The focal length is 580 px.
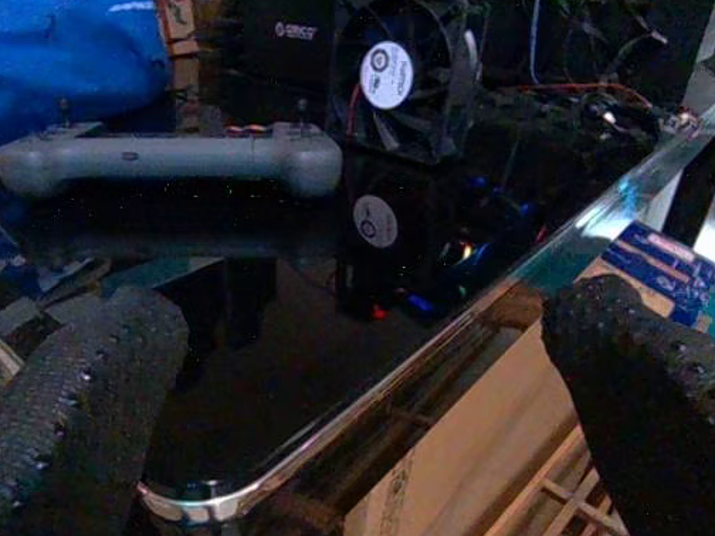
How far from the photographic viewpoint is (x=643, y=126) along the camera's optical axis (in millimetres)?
524

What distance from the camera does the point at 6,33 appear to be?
39.4cm

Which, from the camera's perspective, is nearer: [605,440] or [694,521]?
[694,521]

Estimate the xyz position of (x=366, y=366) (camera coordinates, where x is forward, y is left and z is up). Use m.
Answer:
(0.228, -0.003, -0.039)

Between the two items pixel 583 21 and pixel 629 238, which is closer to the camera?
pixel 583 21

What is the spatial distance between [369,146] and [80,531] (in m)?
0.41

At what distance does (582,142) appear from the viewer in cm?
48.7

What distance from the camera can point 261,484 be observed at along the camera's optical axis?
0.18 metres

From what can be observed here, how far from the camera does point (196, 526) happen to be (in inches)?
6.79

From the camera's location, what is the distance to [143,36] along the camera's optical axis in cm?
49.3

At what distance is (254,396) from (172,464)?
39 mm

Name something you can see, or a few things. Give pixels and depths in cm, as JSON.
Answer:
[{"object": "black computer fan", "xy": [406, 91], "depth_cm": 42.1}]

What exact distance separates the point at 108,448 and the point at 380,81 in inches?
15.62

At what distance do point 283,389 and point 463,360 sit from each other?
0.10m

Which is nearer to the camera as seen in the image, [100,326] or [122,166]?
[100,326]

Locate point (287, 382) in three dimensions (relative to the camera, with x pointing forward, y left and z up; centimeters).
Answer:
(21.7, 2.7, -4.3)

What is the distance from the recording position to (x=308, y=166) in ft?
1.10

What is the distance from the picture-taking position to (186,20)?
2.587 ft
